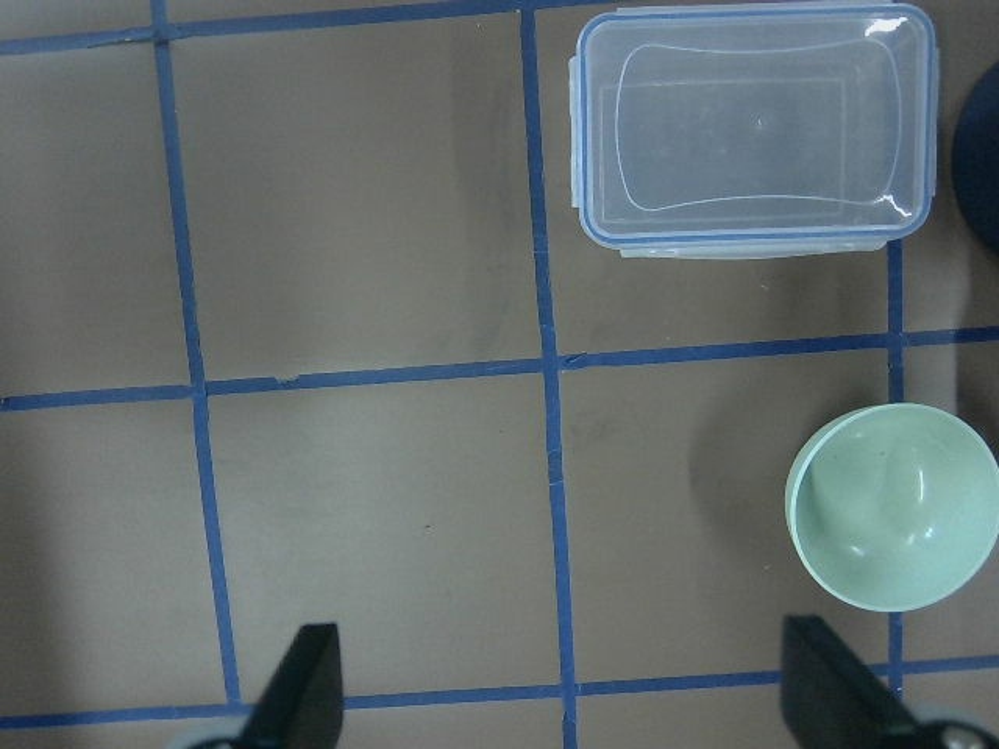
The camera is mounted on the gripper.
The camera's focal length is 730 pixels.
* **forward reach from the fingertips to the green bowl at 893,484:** 0.343 meters
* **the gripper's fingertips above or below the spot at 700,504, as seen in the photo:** Below
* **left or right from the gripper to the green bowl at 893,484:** Right
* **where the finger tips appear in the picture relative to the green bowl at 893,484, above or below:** Below
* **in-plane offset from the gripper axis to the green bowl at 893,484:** Right 0.260 meters; down 0.057 meters
